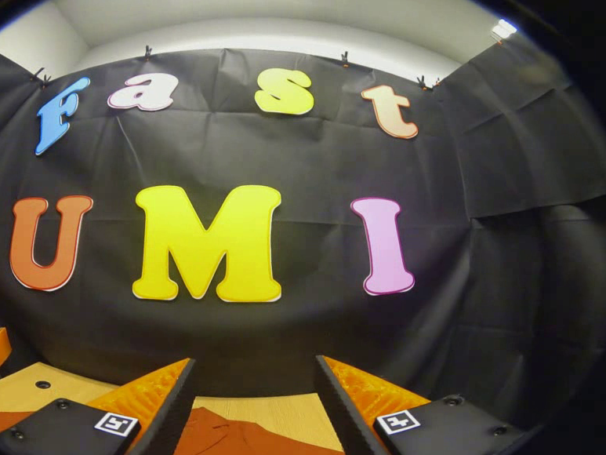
far object point [266, 245] vs point [463, 245] - Point [463, 245].
closest between point [338, 146] and point [362, 427] - Point [362, 427].
sensor-to-point [165, 225] distance - 53.2cm.
point [262, 322] depth value - 54.2cm.
point [257, 346] range from camera - 53.4cm.
estimated 3D distance, point [257, 346] to point [262, 322] - 7.3cm.
point [362, 427]–point [165, 225] distance - 59.5cm.
point [266, 245] to point [338, 146] dist - 42.1cm.
